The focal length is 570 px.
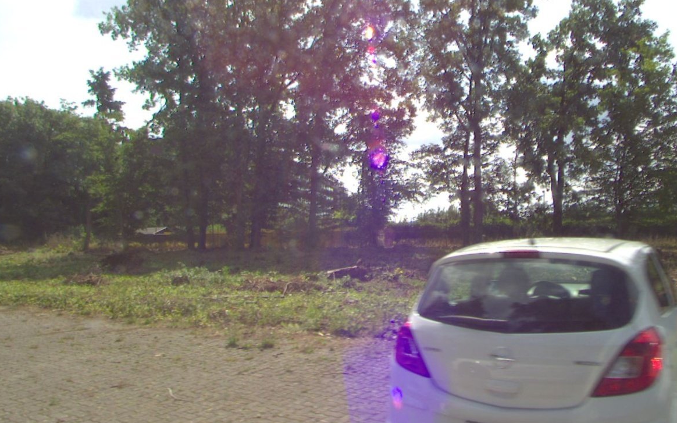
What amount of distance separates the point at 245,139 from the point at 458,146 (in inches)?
684

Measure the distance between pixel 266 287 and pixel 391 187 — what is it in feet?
103

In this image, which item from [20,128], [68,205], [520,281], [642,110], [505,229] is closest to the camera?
[520,281]

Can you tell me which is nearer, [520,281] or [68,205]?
[520,281]

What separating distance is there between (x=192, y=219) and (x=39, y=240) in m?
19.3

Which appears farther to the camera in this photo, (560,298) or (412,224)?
(412,224)

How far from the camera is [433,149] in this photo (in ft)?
153

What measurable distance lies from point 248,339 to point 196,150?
134 ft

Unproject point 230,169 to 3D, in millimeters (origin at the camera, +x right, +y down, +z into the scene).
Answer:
(-8997, -3356, 49153)

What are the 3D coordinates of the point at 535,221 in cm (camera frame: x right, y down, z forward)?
(1603, 79, 4534)

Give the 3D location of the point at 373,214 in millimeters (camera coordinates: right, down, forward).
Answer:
(2857, 273, 45093)

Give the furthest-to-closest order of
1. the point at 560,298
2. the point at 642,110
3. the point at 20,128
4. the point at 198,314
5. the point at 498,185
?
the point at 20,128, the point at 498,185, the point at 642,110, the point at 198,314, the point at 560,298

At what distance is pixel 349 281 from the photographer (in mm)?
18033

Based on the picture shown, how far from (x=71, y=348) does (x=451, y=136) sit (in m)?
40.8

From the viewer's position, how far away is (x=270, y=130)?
45.4 m

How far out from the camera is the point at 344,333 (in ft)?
28.2

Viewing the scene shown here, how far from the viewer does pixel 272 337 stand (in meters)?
7.94

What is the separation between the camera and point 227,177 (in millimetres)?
49974

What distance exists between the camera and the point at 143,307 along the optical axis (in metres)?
11.7

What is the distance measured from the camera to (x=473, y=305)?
12.0 feet

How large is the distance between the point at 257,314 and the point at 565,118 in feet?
133

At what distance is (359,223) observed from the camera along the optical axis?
149 ft

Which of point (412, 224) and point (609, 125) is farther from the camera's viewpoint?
point (412, 224)
